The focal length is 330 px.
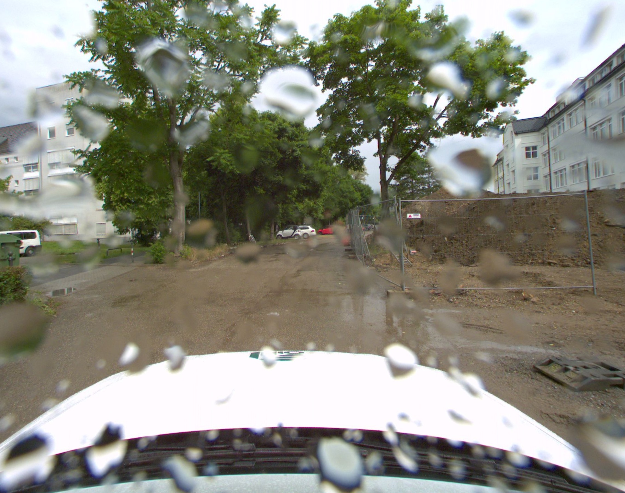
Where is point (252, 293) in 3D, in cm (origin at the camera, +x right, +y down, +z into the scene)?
(-143, 106, 759)

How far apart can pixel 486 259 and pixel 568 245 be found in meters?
2.11

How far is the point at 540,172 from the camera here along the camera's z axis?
65.2 metres

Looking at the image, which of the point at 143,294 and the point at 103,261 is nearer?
the point at 143,294

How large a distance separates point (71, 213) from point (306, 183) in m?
32.5

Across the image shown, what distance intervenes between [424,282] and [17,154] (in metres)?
52.4

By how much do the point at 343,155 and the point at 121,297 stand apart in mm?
13664

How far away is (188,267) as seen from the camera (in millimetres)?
12152

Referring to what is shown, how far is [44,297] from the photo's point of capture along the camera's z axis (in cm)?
615

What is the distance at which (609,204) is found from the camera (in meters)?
11.7

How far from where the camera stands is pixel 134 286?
8.40 m

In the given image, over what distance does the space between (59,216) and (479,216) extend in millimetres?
44635

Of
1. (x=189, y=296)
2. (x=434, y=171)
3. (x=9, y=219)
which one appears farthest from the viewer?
(x=434, y=171)

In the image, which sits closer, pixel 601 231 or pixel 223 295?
pixel 223 295

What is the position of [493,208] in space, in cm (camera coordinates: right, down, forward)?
(723, -158, 1447)

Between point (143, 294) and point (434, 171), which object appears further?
point (434, 171)

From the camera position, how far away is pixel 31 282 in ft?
17.1

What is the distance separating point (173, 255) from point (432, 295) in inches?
397

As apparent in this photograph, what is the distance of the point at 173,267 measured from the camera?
40.0ft

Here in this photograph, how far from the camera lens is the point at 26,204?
126 ft

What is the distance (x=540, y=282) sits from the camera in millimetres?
8179

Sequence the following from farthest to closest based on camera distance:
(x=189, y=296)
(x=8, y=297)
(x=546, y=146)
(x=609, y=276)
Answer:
(x=546, y=146) > (x=609, y=276) > (x=189, y=296) > (x=8, y=297)

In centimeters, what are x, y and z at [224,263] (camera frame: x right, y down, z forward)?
(-369, 69, 1338)
